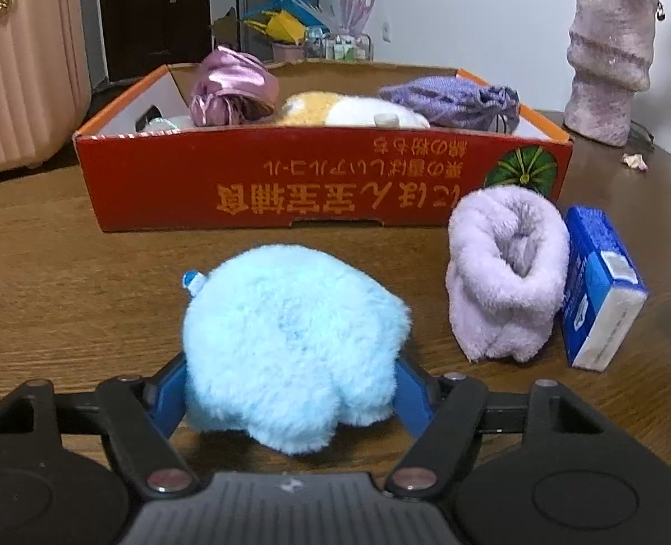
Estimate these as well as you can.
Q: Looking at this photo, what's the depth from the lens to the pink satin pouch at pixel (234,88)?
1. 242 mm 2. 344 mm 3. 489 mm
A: 1
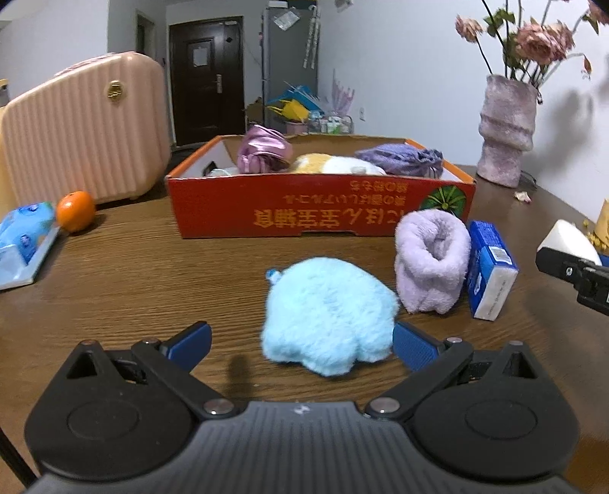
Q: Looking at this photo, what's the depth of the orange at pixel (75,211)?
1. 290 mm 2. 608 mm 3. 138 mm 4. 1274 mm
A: 1
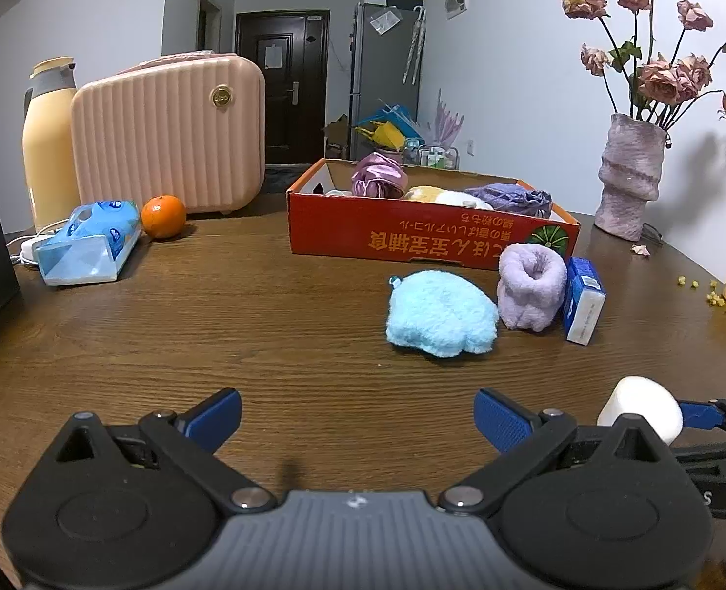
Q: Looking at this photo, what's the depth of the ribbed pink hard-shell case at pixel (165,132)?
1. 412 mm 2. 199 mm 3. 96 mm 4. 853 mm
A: 1
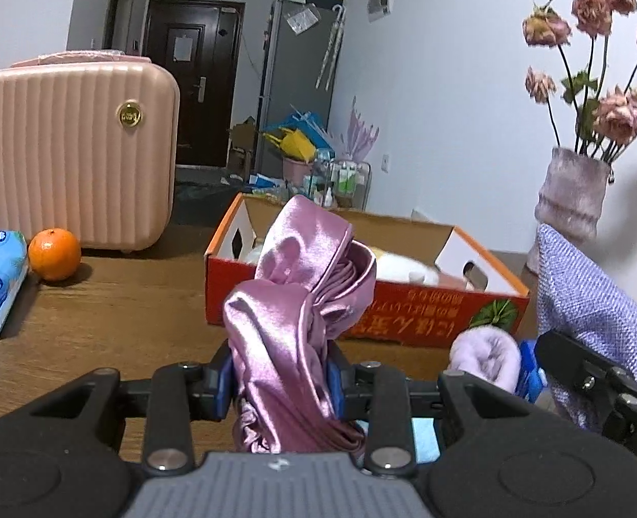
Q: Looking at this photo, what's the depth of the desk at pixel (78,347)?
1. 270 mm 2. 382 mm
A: 1
